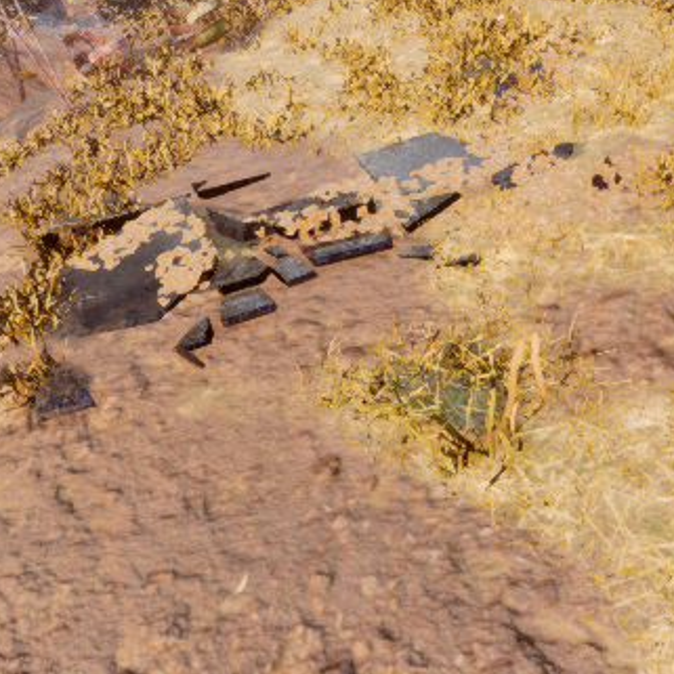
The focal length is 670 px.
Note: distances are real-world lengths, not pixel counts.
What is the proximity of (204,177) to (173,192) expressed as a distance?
1.94 feet

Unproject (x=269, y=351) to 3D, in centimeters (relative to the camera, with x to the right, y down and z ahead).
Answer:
(-74, 16, 731)

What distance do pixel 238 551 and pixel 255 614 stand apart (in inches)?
26.3

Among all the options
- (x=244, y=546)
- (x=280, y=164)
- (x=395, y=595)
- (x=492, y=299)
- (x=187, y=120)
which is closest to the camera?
(x=395, y=595)

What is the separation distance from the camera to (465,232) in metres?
8.07

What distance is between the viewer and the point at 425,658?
4.24m

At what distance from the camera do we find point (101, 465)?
21.1 ft

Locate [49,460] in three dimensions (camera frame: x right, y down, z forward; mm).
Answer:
(-2866, 1233, 6627)

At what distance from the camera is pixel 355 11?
16534 millimetres

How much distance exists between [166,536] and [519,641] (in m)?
2.87

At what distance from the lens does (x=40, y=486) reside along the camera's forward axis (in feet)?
20.7

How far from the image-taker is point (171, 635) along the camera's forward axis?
182 inches

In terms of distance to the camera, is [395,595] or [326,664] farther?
[395,595]

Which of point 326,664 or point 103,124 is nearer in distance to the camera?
point 326,664

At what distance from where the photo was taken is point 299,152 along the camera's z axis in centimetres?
1115

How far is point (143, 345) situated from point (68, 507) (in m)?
2.34

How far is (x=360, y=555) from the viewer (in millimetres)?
4996

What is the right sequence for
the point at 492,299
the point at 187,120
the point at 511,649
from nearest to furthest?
the point at 511,649
the point at 492,299
the point at 187,120

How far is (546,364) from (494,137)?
5.20m

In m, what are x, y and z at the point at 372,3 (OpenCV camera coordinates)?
(0.83, -7.90, 15.96)

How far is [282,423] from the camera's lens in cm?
645

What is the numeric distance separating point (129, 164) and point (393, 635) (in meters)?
9.22

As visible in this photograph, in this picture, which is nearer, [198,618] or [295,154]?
[198,618]
